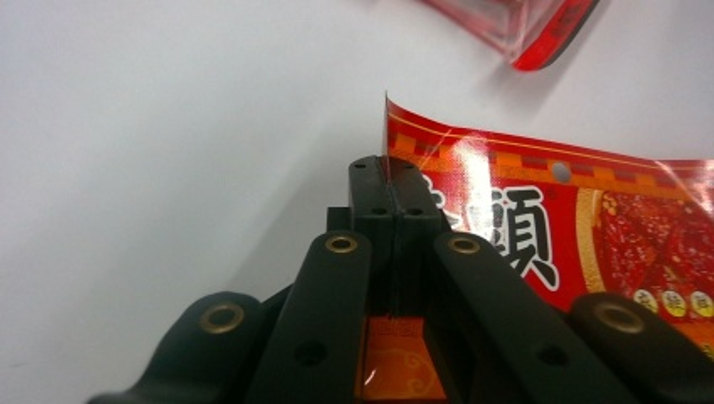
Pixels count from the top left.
Input: Give me the depth of the surface at column 495, row 292. (Unit: centimetres) Just the number.
Output: 6.3
Input: Give me the depth of the surface at column 63, row 143. (Unit: centimetres) Just the number.
Output: 12.1
Input: Give me the depth of the surface at column 410, row 249. (Unit: centimetres) Just the number.
Output: 8.4
Input: Give me the depth of the surface at column 586, row 211. (Unit: centimetres) Just the number.
Output: 11.4
Input: Give me the depth of the surface at column 475, row 253. (Unit: centimetres) Just the number.
Output: 7.5
Input: Give me the depth of the surface at column 32, row 217. (Unit: centimetres) Just the number.
Output: 11.1
Input: What's the camera's distance to the surface at column 644, row 275? (Unit: centimetres) Just the number.
Output: 12.1
Input: Work out how far the surface at column 586, row 211 is from the surface at column 32, row 217. (Unit: centimetres) Just the number.
Output: 17.1
